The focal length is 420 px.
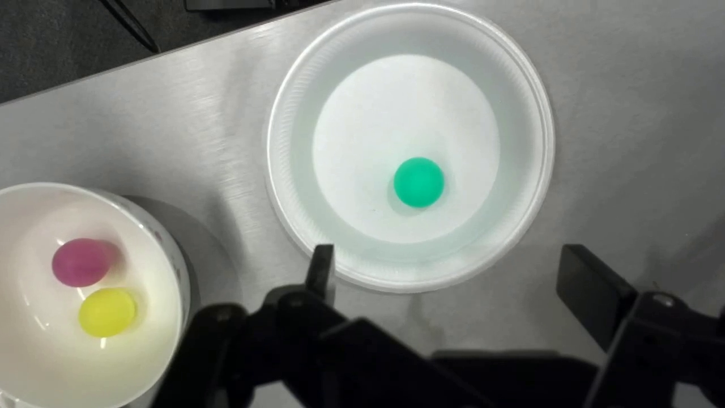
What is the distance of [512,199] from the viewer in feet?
1.094

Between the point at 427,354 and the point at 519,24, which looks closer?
the point at 519,24

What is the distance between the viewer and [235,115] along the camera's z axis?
345 millimetres

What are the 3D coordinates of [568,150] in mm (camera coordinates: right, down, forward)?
(167, -45, 341)

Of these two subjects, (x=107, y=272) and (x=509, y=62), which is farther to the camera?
(x=107, y=272)

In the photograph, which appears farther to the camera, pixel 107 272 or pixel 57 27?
pixel 57 27

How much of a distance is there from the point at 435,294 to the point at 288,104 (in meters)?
0.203

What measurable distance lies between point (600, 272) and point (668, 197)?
0.279 metres

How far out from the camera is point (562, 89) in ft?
1.091

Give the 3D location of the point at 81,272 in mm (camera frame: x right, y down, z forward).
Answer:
(-224, 54, 329)

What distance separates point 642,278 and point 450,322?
169 millimetres

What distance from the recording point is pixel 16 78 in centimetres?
110.2

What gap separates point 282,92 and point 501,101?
16.9 cm

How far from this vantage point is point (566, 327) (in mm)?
368

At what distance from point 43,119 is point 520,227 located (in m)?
0.404

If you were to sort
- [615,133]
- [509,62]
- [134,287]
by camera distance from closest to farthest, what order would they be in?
[509,62]
[615,133]
[134,287]

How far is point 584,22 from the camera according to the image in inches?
12.74

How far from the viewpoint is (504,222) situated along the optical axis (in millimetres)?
335

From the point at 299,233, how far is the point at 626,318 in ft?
0.861

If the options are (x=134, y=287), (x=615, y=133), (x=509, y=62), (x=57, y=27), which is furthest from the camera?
(x=57, y=27)

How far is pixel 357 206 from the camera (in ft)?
1.150

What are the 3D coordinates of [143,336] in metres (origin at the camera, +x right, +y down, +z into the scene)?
(-0.190, 0.113, 0.357)

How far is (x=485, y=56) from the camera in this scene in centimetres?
31.3
